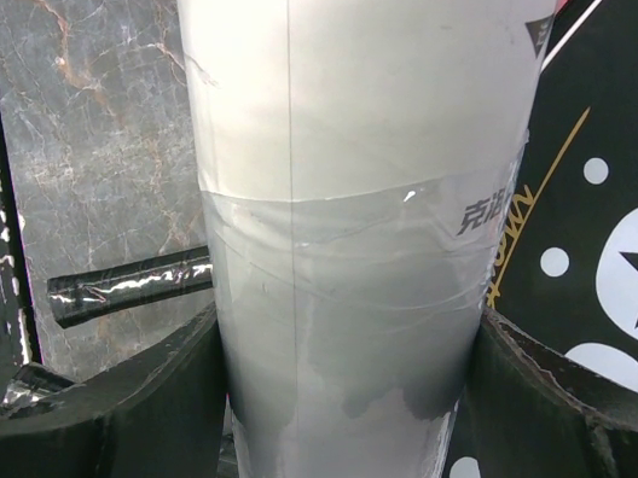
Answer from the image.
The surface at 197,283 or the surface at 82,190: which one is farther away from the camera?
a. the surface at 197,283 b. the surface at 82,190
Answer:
b.
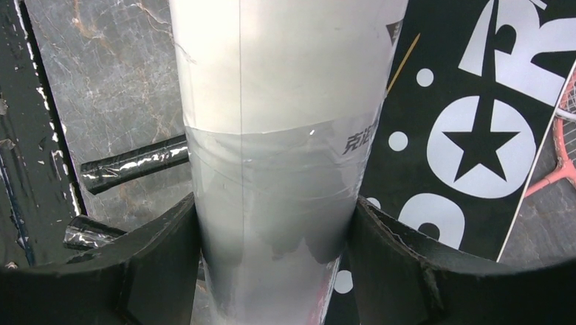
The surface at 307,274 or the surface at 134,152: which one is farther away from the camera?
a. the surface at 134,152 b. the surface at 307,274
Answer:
a.
